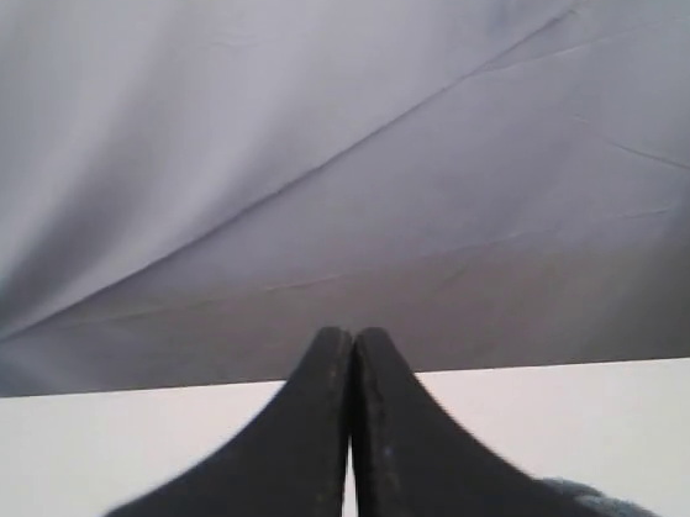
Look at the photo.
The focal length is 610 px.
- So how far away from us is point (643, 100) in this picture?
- 0.779 m, roughly.
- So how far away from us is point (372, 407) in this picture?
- 0.088 m, roughly.
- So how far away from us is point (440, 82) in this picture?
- 0.792 m, roughly.
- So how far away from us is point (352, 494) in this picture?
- 0.108 m, roughly.
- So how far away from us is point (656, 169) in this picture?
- 0.809 m, roughly.
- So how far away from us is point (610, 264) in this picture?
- 0.868 m, roughly.
